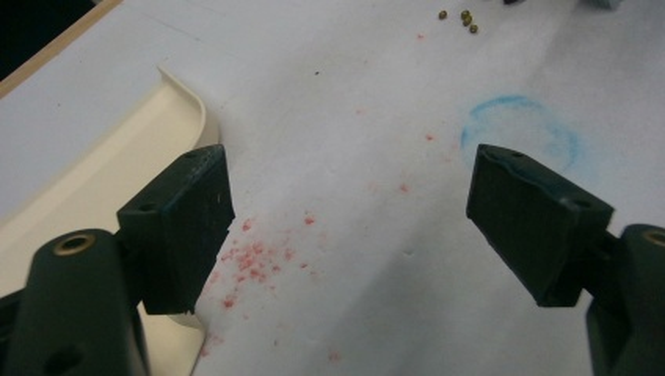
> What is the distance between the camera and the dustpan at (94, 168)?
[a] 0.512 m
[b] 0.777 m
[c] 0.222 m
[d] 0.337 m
[c] 0.222 m
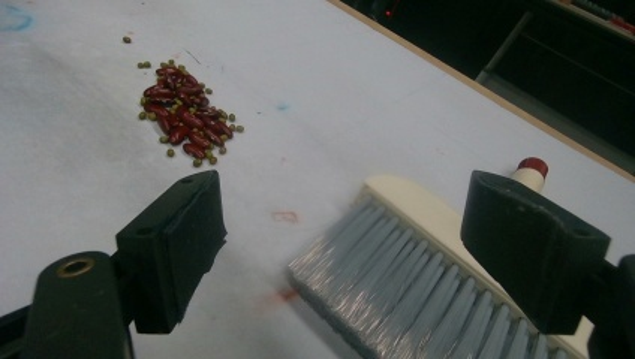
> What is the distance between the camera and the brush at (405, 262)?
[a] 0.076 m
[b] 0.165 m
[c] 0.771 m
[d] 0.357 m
[b] 0.165 m
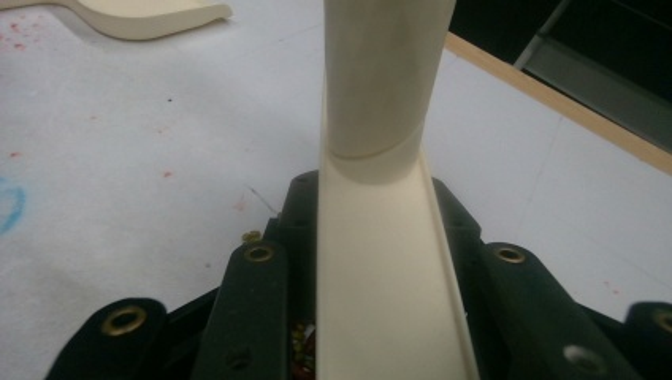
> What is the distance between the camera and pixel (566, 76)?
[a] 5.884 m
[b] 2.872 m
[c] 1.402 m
[c] 1.402 m
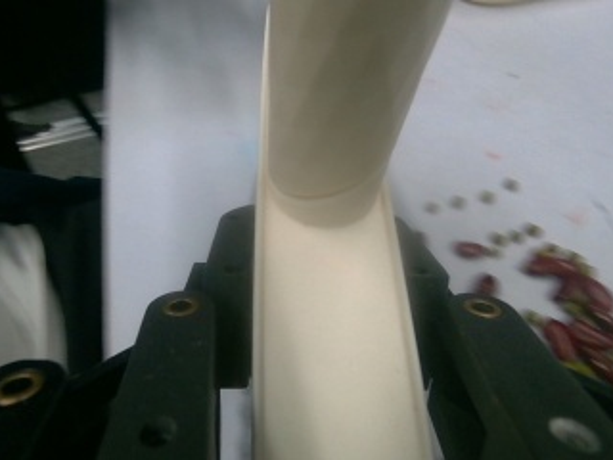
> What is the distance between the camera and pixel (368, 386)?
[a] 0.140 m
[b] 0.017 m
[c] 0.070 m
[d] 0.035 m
[c] 0.070 m
